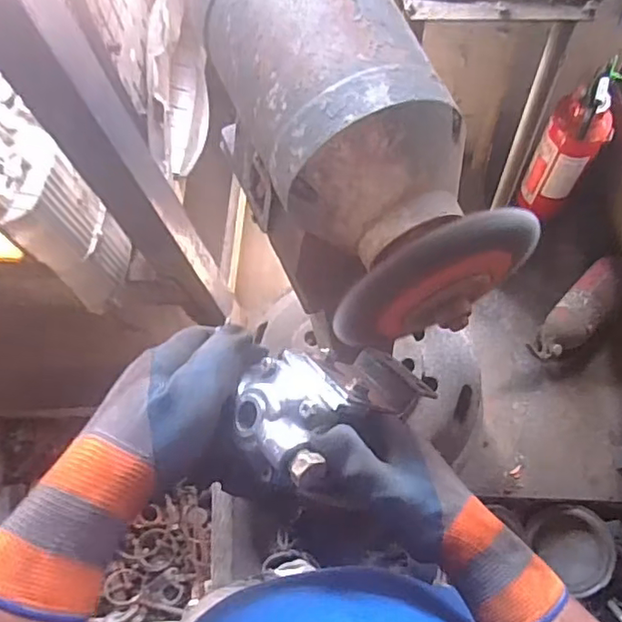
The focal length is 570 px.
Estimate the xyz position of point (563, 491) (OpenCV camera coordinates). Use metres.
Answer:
(0.608, 0.434, 1.250)

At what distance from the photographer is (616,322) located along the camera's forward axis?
1.377 meters

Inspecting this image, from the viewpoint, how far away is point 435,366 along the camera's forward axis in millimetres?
1100

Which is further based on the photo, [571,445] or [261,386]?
[571,445]

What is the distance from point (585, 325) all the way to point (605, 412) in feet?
0.759

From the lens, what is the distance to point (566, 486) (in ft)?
4.111

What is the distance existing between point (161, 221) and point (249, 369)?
0.645m

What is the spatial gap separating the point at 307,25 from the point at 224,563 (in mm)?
1168

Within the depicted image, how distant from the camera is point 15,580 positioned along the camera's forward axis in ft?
0.951

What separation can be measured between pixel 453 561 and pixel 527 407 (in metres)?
1.088

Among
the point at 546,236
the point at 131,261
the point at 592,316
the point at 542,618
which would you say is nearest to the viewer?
the point at 542,618

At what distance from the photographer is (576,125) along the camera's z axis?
3.826 ft

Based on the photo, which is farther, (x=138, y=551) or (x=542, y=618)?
(x=138, y=551)

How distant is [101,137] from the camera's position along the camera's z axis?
82.6 centimetres

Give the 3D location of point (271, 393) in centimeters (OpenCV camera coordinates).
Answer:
(-2.1, 5.1, 34.8)

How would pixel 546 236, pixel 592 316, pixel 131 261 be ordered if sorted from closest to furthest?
pixel 131 261 → pixel 592 316 → pixel 546 236

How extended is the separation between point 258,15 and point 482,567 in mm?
350

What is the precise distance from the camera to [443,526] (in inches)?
12.79

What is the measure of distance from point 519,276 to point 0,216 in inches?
44.11

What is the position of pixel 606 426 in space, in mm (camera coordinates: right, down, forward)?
(733, 282, 1284)

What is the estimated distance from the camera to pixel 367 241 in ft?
1.145

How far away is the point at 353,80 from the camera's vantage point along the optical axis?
331 millimetres

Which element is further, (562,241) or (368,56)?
(562,241)
